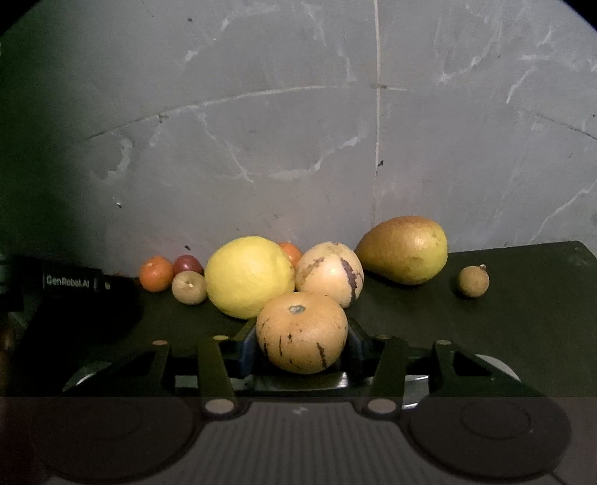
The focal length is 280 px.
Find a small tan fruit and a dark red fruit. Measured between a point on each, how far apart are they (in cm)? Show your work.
Small tan fruit: at (188, 286), depth: about 19.1 cm
Dark red fruit: at (187, 264), depth: about 21.2 cm
Difference across the image: about 1.9 cm
Depth difference = 21.2 - 19.1 = 2.1 cm
Total distance = sqrt(difference across the image^2 + depth difference^2) = sqrt(1.9^2 + 2.1^2) = 2.8 cm
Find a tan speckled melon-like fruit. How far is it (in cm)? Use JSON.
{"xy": [301, 332], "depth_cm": 11.5}
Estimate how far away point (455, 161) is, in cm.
17.5
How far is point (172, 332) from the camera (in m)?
0.18
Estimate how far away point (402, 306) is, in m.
0.19
